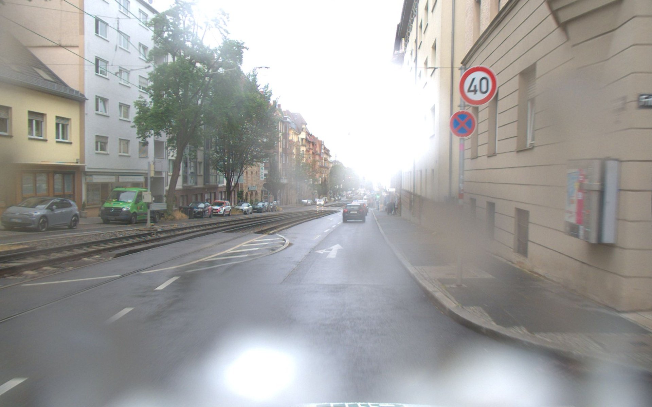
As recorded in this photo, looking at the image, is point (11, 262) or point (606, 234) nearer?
point (606, 234)

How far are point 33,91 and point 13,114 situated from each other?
7.64 ft

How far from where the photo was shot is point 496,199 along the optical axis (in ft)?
45.3

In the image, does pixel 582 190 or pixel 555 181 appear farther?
pixel 555 181

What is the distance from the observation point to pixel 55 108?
3458 centimetres

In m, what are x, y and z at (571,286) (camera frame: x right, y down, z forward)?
(3.61, 1.24, 8.26)

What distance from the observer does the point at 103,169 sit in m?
40.1

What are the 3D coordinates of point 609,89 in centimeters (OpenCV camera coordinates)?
(373, -142, 736)

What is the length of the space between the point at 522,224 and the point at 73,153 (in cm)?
3305

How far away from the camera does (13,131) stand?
100ft

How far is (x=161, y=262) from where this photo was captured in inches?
491

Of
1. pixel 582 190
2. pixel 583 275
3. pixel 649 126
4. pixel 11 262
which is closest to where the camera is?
pixel 649 126

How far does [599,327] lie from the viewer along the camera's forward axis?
5.88 meters

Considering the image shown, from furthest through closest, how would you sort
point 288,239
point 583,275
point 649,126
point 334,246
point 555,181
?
point 288,239 → point 334,246 → point 555,181 → point 583,275 → point 649,126

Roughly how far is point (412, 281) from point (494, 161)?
18.6ft

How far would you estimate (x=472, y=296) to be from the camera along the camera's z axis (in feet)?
25.3

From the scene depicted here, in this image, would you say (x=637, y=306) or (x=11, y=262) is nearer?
(x=637, y=306)

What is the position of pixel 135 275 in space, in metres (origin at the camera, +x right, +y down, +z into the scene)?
(-3.78, 1.38, 10.57)

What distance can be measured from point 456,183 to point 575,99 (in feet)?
49.2

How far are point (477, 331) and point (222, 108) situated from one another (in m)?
37.3

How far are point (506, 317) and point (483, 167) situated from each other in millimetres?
9675

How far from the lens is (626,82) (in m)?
6.83

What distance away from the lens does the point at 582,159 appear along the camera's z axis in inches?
290
